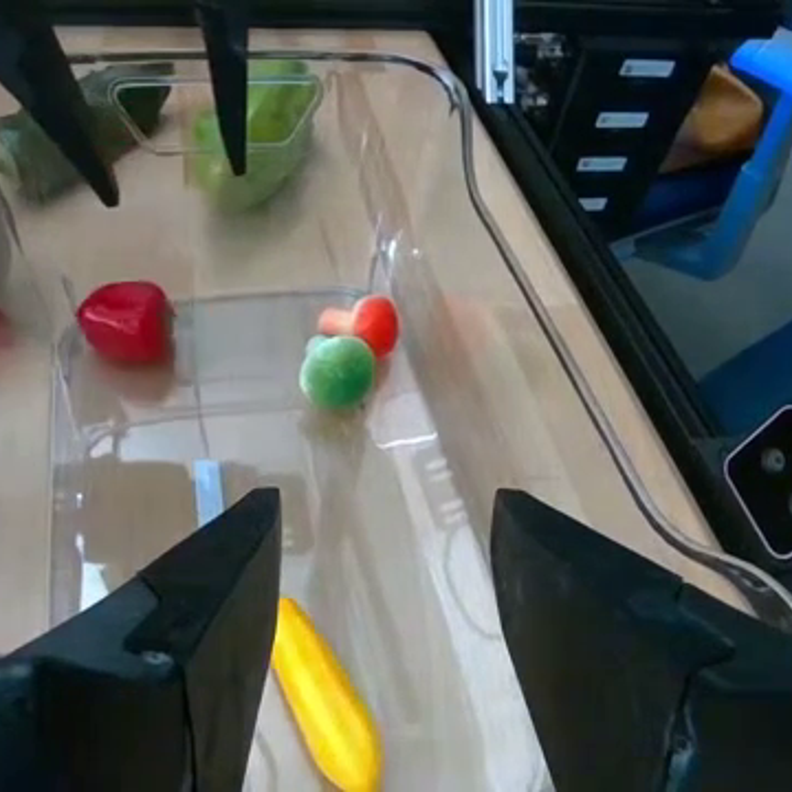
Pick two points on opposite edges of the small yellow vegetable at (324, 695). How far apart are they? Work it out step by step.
Real span ≈ 1.8 cm
Opposite edges: (293, 711), (348, 683)
Span in pixels = sqrt((348 - 293)^2 + (711 - 683)^2) = 62 px
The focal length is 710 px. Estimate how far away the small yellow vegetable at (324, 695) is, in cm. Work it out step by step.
Depth = focal length * real span / span in pixels = 710 * 1.8 / 62 = 20.6 cm
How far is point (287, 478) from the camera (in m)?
0.273
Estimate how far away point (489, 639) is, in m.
0.237
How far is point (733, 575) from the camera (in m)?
0.259
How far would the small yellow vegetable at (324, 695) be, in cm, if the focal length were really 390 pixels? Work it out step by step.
Depth = focal length * real span / span in pixels = 390 * 1.8 / 62 = 11.3 cm
